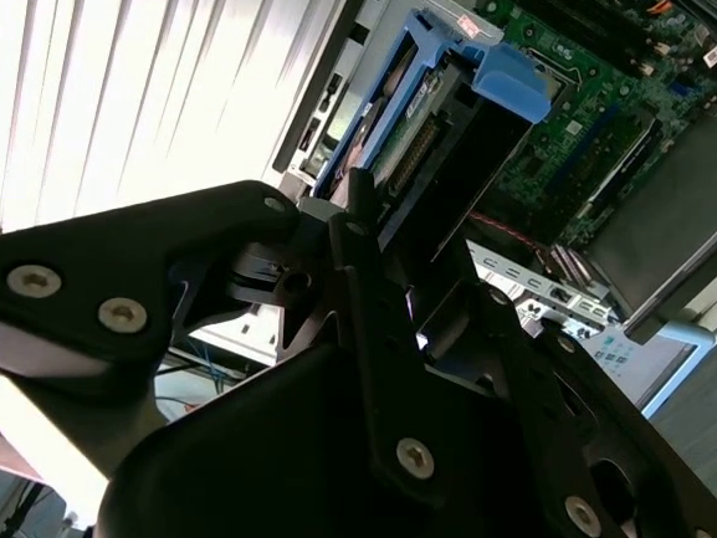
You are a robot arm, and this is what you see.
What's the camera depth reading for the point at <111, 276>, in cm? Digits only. 7.7
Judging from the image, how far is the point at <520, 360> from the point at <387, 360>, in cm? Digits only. 3.3
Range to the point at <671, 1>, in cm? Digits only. 37.6
